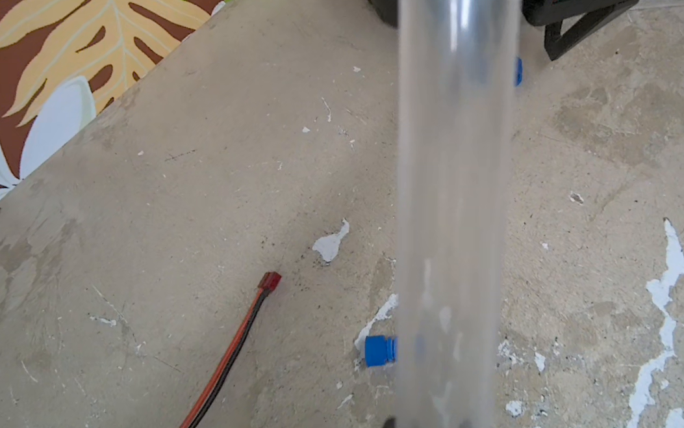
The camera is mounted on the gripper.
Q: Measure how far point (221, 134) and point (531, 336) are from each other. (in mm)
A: 310
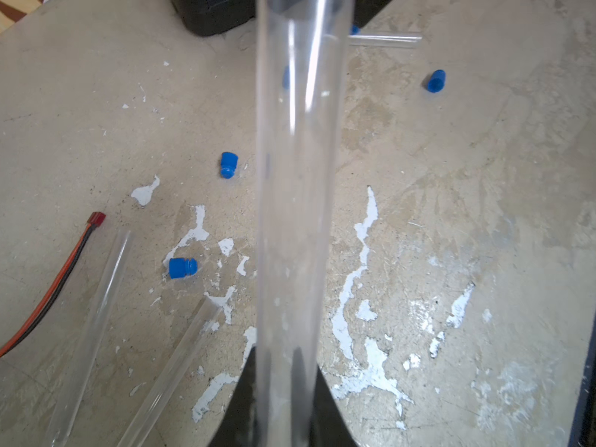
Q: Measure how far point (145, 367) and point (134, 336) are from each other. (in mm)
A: 24
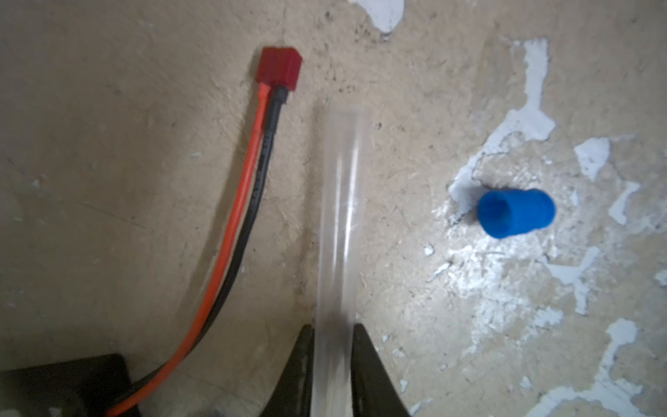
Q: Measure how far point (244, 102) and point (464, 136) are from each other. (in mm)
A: 82
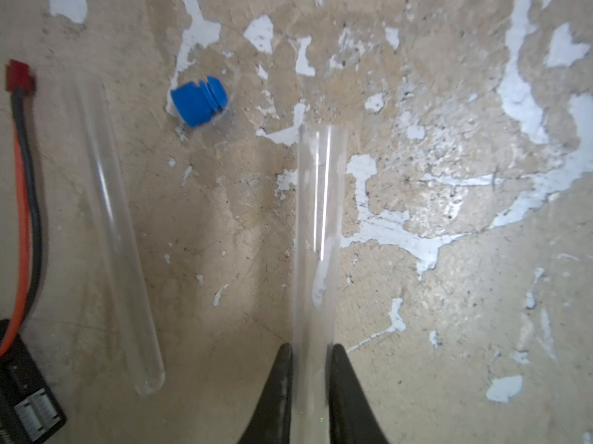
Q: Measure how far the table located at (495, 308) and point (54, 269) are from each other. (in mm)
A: 227
